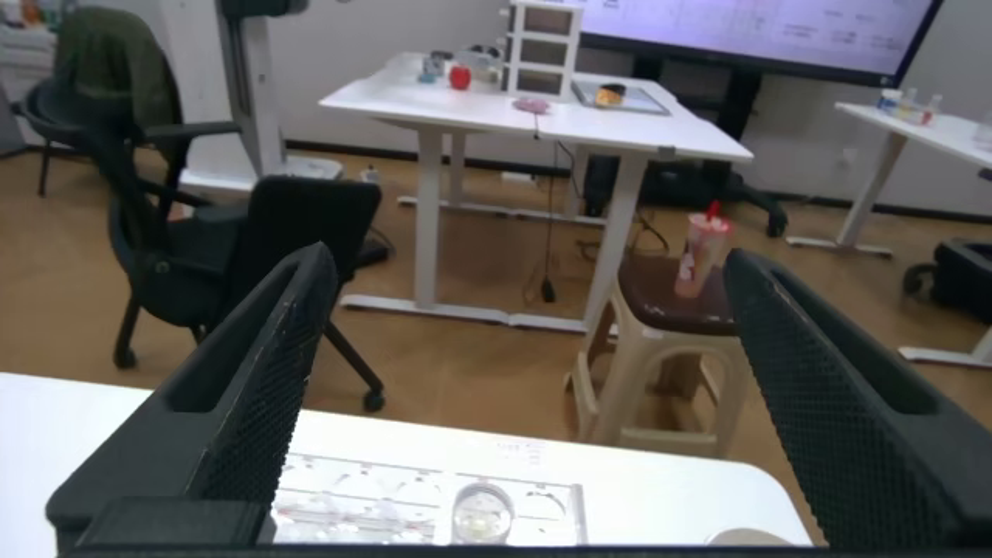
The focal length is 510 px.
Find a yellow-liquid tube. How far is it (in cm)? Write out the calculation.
Position in the image: (481, 509)
Endpoints: (453, 513), (513, 513)
Apparent span = 513 − 453 = 60 px
Actual span ≈ 3.5 cm
Depth = focal length × actual span ÷ apparent span = 510 × 3.5 ÷ 60 = 29.8 cm
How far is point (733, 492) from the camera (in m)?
0.408
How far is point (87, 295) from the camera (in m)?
1.697
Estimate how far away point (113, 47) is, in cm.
220.6
